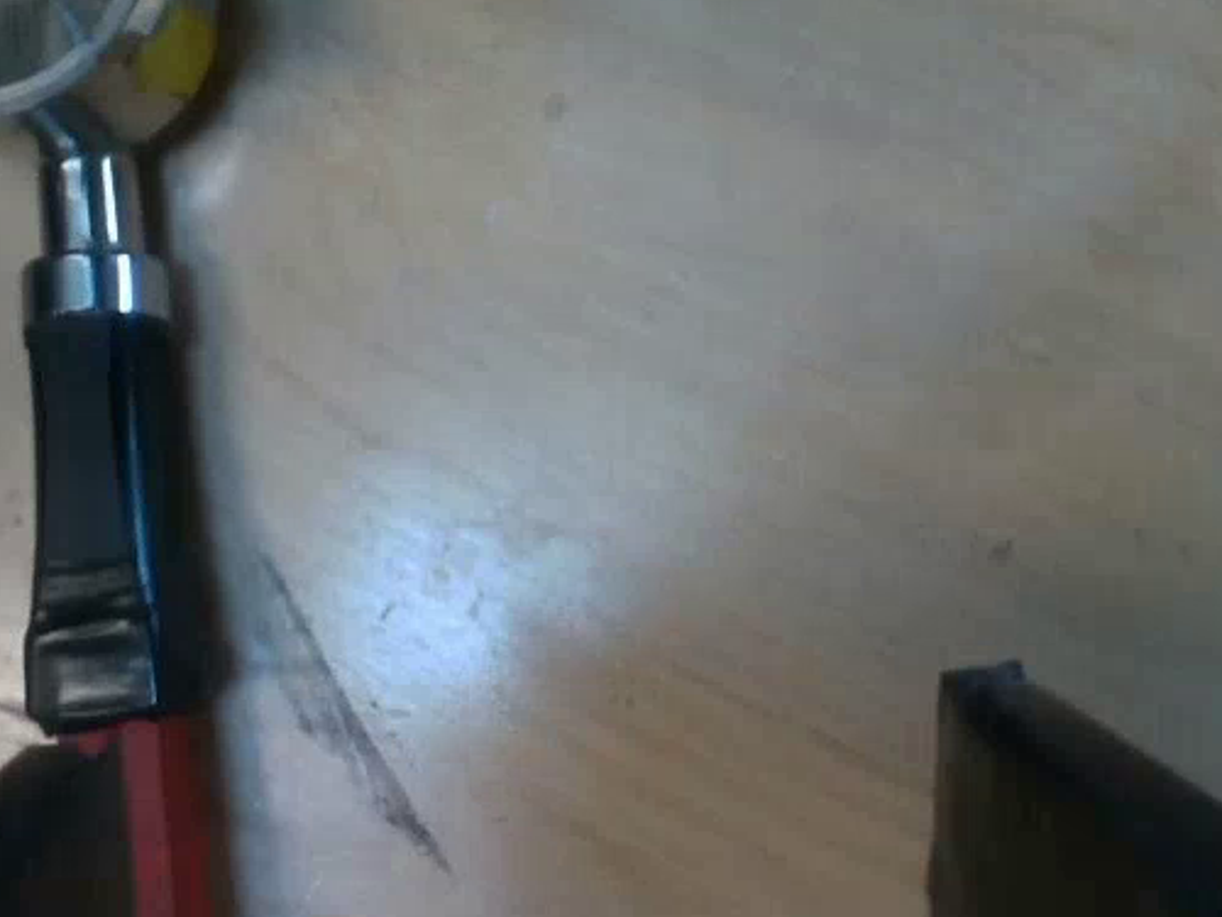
Can you estimate how wide the handle actually is? Tell me briefly.
Answer:
The handle measures 1.1 inches across.
What's the span of the handle along its longest direction? Tell me briefly.
Answer:
The longest measurement of the handle is around 3.2 inches.
how far away is the handle from the camera in this shot
Tell me briefly.
Answer:
The distance between the lens and the handle is 10.2 inches.
